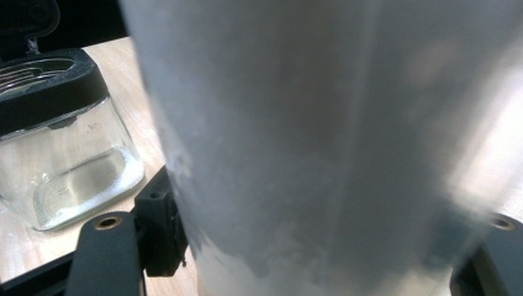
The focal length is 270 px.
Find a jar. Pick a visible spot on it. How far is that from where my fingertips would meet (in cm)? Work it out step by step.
Where the fingertips would meet: pixel (282, 163), depth ≈ 11.2 cm
Jar: pixel (72, 165), depth ≈ 15.1 cm
Forward = object depth - fingertip depth = 15.1 - 11.2 = 3.9 cm
Right of the fingertips ≈ -11.6 cm
Down from the fingertips ≈ 0.4 cm
Distance = √(forward² + right² + down²) = √(3.9² + (-11.6)² + 0.4²) = 12.2 cm
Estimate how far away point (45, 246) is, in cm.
15.4
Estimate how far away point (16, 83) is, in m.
0.155
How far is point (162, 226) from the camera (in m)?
0.067
